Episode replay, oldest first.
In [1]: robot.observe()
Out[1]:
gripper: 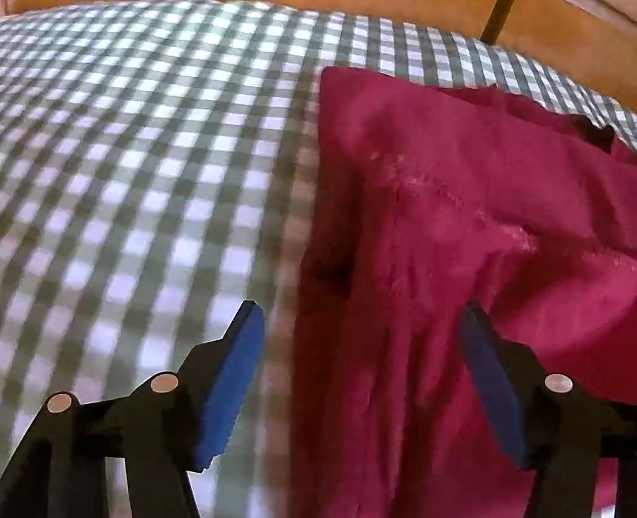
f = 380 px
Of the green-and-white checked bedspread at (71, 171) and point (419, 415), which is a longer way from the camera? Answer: The green-and-white checked bedspread at (71, 171)
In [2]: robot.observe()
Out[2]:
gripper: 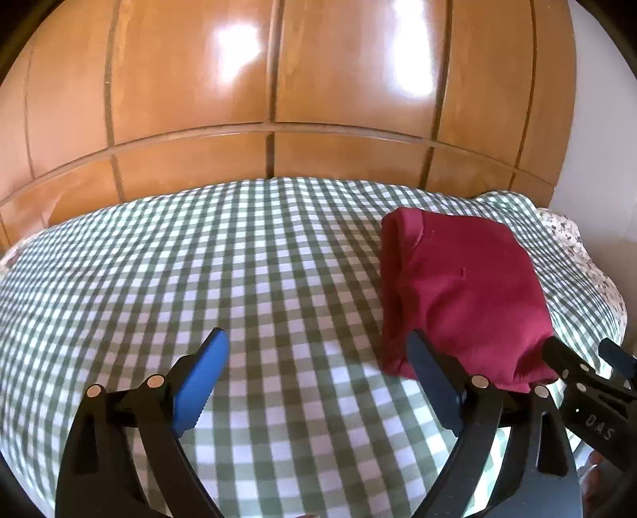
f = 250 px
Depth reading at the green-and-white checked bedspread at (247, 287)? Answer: Approximately 10.6 inches
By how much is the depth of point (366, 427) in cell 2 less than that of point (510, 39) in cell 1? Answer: 8.9 inches
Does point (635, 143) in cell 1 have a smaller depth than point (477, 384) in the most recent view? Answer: No
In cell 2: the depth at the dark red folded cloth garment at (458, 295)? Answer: Approximately 7.8 inches
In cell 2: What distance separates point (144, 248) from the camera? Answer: Approximately 12.2 inches
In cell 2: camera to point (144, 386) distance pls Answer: Approximately 2.4 inches
